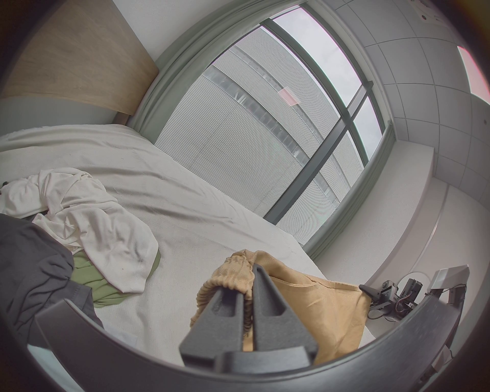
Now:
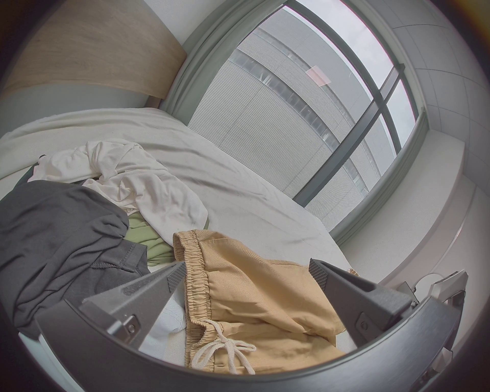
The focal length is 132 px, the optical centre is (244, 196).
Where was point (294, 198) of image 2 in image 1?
[265, 216]
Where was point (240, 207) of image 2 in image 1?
[200, 236]
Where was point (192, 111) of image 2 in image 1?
[160, 129]
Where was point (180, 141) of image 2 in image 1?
[141, 162]
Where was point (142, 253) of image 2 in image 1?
[87, 295]
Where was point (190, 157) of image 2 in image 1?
[149, 181]
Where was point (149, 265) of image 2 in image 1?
[96, 306]
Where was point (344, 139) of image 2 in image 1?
[314, 155]
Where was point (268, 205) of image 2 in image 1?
[234, 229]
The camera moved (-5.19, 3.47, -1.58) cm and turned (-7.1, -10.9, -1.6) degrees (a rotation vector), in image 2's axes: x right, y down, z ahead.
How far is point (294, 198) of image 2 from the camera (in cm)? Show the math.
In image 1: (265, 216)
Lens distortion: small
Without the rotation = (265, 216) rotated by (7.1, 10.9, 1.6) degrees = (291, 201)
Disparity in x = 291 − 294 = -3 px, too small to triangulate
Depth by eye ≈ 142.2 cm
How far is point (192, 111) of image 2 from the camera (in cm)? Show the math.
In image 1: (160, 129)
Lens distortion: too large to triangulate
Depth by eye ≈ 85.3 cm
